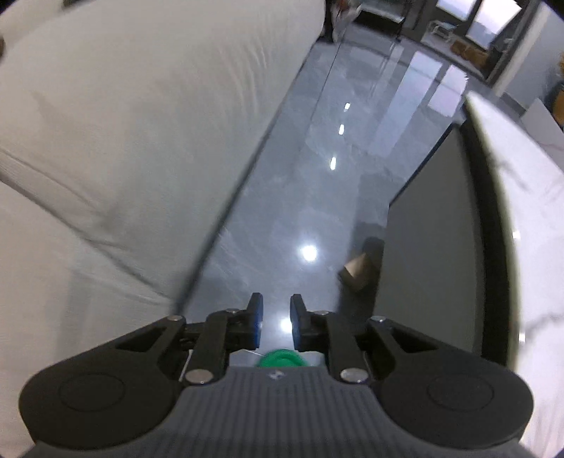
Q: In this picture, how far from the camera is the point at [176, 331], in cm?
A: Depth: 7.8 cm.
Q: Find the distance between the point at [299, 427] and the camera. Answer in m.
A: Around 0.042 m.
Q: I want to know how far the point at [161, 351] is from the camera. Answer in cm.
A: Its depth is about 6.4 cm.
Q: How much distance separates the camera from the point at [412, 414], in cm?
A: It's about 4.2 cm away.
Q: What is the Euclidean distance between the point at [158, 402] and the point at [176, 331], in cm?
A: Estimated: 3.5 cm.
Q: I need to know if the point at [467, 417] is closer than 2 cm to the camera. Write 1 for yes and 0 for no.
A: 0
